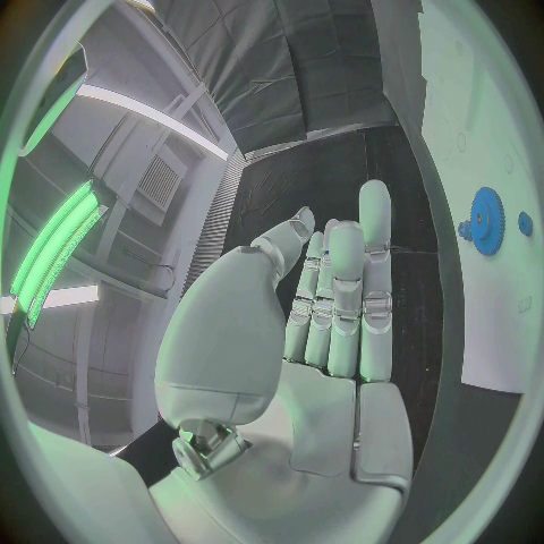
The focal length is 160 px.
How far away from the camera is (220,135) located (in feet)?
6.776

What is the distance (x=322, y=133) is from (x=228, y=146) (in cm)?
144.3

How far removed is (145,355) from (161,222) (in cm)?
124.6

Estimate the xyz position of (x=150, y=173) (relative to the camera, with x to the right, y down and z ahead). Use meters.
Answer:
(-1.476, -0.941, 1.331)

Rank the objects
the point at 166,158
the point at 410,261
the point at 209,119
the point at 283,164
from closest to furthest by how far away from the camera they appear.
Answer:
the point at 410,261, the point at 283,164, the point at 166,158, the point at 209,119

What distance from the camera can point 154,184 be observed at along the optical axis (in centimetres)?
140.4

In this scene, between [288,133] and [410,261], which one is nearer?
[410,261]

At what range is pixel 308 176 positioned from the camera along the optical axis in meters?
1.005

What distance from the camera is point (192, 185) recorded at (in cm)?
181.7

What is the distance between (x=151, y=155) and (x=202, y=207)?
2.561 feet

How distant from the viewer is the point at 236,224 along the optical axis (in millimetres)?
1261

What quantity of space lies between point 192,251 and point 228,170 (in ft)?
2.885

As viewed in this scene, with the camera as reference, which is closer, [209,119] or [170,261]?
[170,261]

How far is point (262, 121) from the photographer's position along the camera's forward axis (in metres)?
1.052

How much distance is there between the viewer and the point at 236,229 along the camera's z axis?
1.240 metres

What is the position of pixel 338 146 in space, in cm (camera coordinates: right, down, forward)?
(46.9, -75.1, 94.5)

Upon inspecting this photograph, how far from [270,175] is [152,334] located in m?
1.741

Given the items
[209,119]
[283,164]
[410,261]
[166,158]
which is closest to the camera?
[410,261]

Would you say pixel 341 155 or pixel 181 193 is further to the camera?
pixel 181 193

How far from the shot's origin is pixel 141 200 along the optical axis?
4.344 ft

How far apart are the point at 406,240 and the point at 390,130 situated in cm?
72.3

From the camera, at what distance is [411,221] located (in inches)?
24.41

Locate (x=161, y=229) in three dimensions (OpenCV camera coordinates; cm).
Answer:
(-140.3, -43.4, 158.2)
